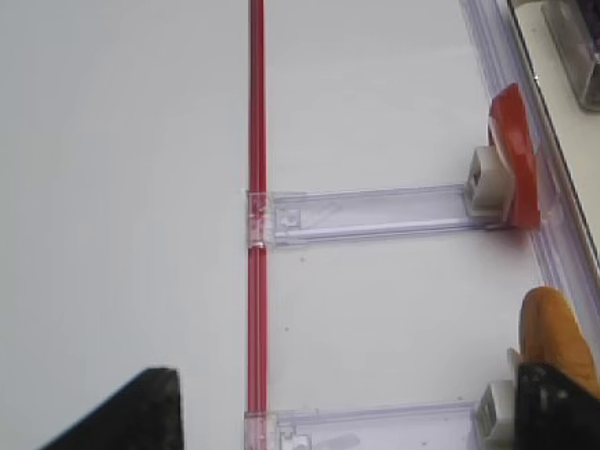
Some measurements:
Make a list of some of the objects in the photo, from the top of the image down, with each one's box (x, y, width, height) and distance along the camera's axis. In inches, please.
- red plastic piece: [491, 83, 49, 147], 14.6 in
- white plastic block: [466, 145, 48, 74], 15.0 in
- clear plastic rail: [249, 180, 255, 66], 16.2 in

